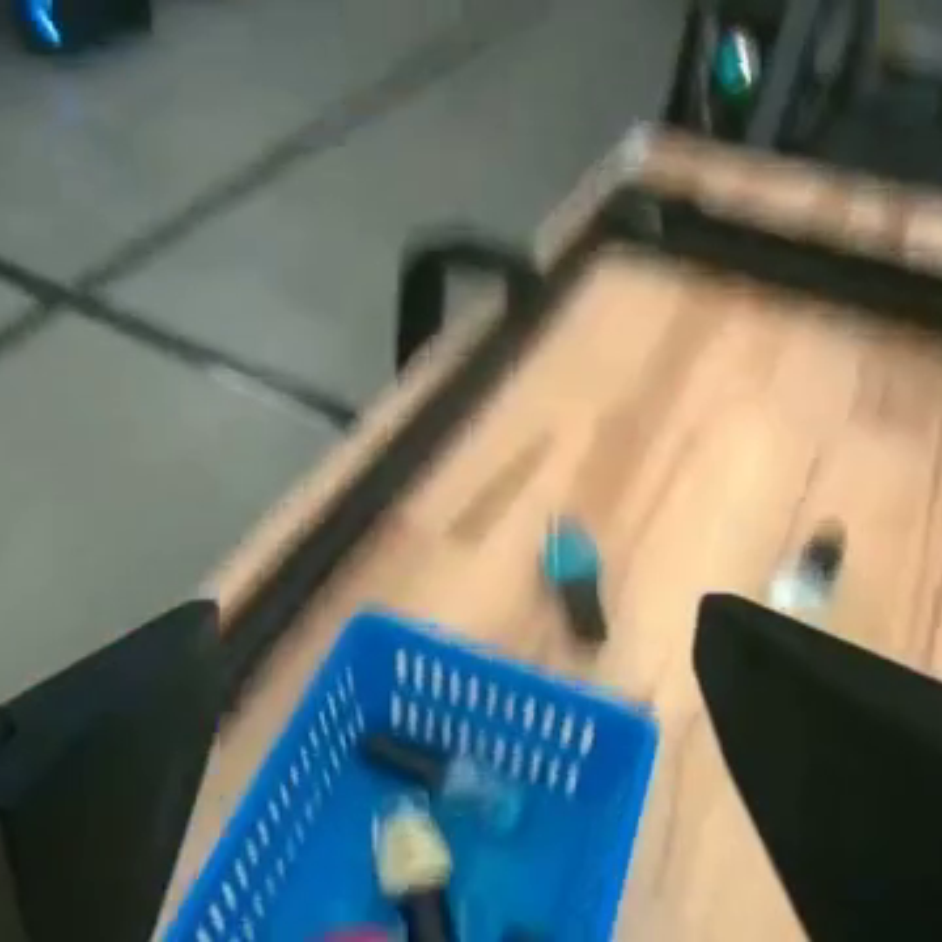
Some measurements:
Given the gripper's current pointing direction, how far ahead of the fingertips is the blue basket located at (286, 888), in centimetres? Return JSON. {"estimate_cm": 13.0}
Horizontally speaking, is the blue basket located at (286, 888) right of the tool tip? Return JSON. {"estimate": false}
